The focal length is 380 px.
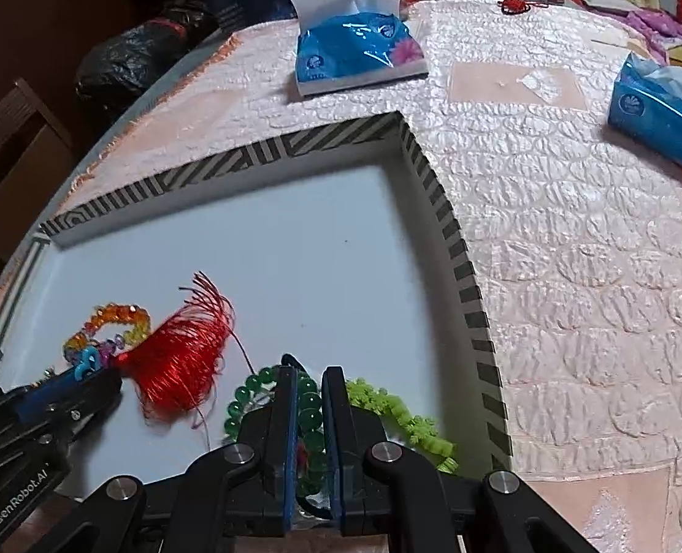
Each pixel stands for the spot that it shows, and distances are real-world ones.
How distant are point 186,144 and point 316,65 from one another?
0.514 feet

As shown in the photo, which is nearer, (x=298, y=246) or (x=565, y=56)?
(x=298, y=246)

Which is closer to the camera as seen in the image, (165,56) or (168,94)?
(168,94)

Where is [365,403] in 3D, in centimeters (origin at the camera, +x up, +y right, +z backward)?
(-5.4, 1.1, -15.4)

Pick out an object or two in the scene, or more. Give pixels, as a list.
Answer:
- round green bracelet (257, 387)

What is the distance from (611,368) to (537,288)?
0.190 ft

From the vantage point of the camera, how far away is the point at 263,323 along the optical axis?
0.648 feet

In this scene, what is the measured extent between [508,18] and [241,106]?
42.0 centimetres

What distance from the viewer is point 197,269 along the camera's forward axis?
23.2 centimetres

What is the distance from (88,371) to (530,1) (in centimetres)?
76.6

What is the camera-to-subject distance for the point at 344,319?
18.9 cm

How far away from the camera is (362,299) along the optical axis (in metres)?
0.194

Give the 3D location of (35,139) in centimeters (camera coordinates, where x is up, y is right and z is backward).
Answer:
(31.7, -67.2, -60.2)

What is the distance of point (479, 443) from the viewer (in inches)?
4.93

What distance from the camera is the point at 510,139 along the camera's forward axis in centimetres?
25.4

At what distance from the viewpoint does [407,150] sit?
228 mm

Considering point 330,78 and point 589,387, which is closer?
point 589,387

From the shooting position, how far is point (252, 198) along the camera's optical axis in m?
0.262
